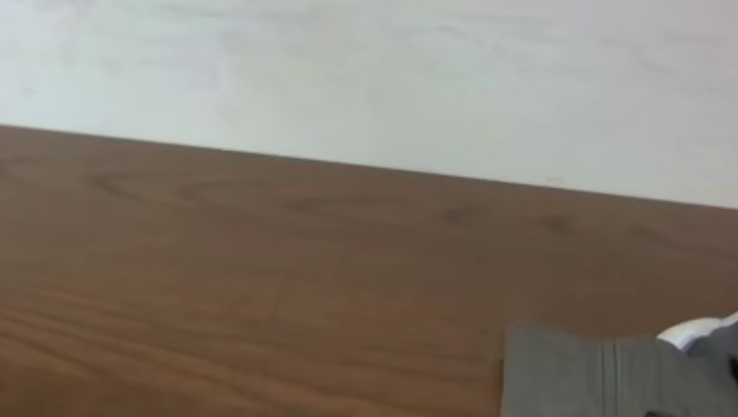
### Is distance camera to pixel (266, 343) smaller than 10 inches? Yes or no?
No.

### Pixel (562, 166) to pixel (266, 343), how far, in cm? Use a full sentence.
Measured point to point, pixel (562, 166) and pixel (266, 343) are 35.2 centimetres apart.

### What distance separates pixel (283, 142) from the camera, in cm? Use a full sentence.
The distance between the lens and pixel (283, 142) is 61.6 centimetres.

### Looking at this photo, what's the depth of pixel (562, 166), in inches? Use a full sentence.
The depth of pixel (562, 166) is 23.1 inches.

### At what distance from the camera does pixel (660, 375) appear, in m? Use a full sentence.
The camera is separated from pixel (660, 375) by 0.370 metres.

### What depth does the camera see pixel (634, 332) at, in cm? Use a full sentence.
Looking through the camera, pixel (634, 332) is about 40.9 centimetres away.

